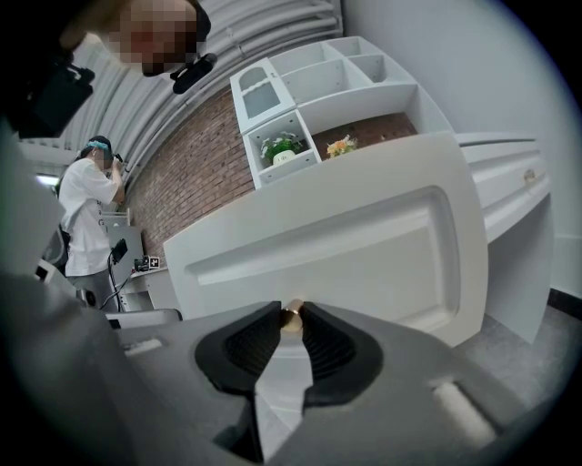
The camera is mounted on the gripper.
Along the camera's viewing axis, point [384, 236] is 9.7 centimetres out.
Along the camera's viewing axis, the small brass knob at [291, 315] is 9.6 centimetres out.
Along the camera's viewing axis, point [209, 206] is 103.1 centimetres out.
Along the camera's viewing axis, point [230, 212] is 12.4 centimetres out.
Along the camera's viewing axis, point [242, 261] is 12.7 centimetres out.
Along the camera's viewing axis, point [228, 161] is 97.4 centimetres out.
